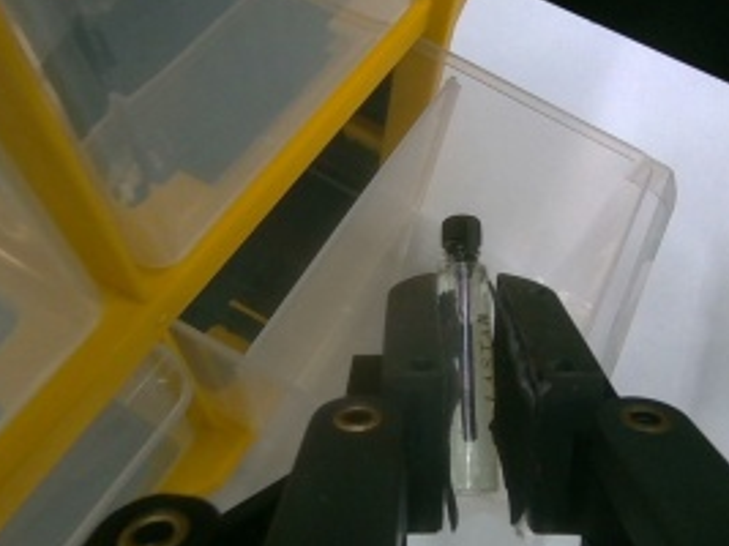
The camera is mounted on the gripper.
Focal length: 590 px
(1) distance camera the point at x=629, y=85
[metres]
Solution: 0.341 m
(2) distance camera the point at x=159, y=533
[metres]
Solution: 0.060 m
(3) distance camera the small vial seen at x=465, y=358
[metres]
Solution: 0.088 m
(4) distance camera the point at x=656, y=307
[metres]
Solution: 0.268 m
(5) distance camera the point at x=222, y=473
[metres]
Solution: 0.198 m
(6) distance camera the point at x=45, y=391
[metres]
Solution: 0.108 m
